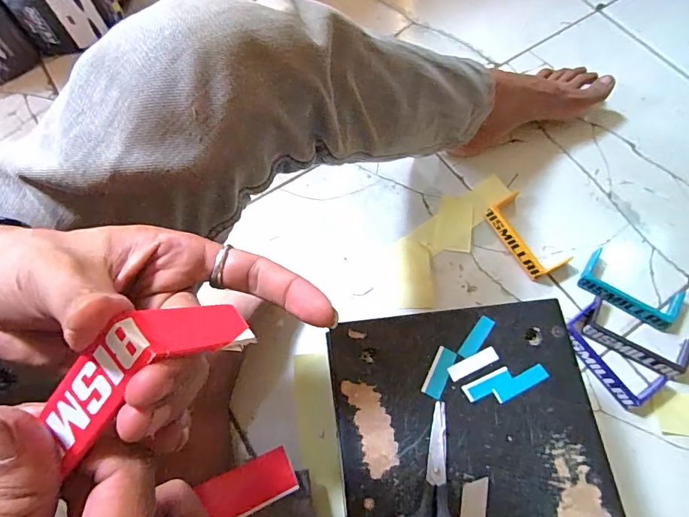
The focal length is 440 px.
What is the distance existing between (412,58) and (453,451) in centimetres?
32.6

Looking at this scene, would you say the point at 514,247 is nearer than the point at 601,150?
Yes

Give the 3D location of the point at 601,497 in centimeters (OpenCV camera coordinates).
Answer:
(18.9, 17.6, 32.2)

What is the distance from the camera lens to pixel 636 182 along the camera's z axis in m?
0.577

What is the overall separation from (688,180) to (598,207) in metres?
0.130

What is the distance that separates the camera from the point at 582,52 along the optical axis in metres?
0.671

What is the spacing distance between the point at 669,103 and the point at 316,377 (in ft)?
2.069

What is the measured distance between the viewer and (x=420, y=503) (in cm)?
32.0

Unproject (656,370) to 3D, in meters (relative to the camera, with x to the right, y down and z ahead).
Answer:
(0.339, 0.122, 0.475)

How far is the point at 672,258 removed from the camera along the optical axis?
534mm

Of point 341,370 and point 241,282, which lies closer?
point 241,282

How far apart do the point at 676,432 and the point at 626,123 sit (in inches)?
16.01

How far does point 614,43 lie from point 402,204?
43.5 cm

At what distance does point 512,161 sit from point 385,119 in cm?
30.1

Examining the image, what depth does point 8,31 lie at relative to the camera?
61.9 centimetres

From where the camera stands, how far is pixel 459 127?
479 millimetres

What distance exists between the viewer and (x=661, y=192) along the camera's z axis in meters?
0.572

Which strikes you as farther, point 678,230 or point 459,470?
point 678,230

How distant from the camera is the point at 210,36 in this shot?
0.218 meters

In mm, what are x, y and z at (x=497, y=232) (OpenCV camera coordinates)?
(191, -32, 545)

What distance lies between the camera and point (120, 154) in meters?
0.223

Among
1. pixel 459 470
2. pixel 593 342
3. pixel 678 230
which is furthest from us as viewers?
pixel 678 230

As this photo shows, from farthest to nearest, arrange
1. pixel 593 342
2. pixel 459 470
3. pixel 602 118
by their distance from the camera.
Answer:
pixel 602 118 → pixel 593 342 → pixel 459 470
